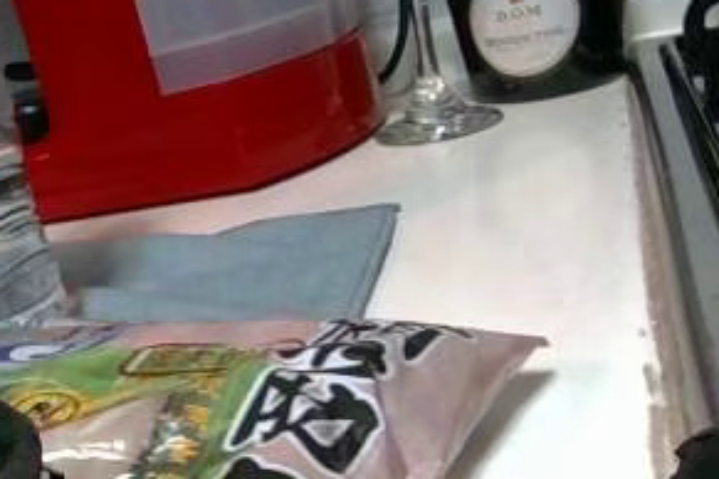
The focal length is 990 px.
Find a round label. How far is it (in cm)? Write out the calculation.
Position in the image: (525, 13)
Edges: (470, 23), (579, 23)
Apparent span = 579 - 470 = 109 px
Actual span ≈ 5.3 cm
Depth = focal length * actual span / apparent span = 990 * 5.3 / 109 = 48.1 cm
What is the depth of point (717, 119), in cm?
35.3
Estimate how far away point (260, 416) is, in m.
0.17
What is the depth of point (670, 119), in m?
0.38
